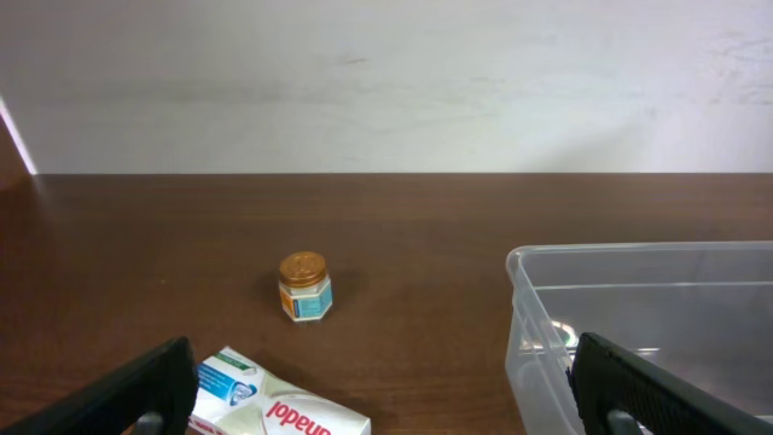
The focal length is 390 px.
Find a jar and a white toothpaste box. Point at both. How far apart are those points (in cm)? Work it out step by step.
Jar: pixel (304, 279), depth ≈ 32.3 cm
White toothpaste box: pixel (250, 404), depth ≈ 23.8 cm
Gap across the image ≈ 6.5 cm
Depth gap = 32.3 − 23.8 = 8.5 cm
Total distance = √(gap across the image² + depth gap²) = √(6.5² + 8.5²) = 10.7 cm
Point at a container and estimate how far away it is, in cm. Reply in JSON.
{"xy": [674, 297], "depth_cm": 28.8}
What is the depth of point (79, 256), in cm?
43.0
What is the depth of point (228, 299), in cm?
37.1
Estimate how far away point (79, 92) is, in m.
0.57
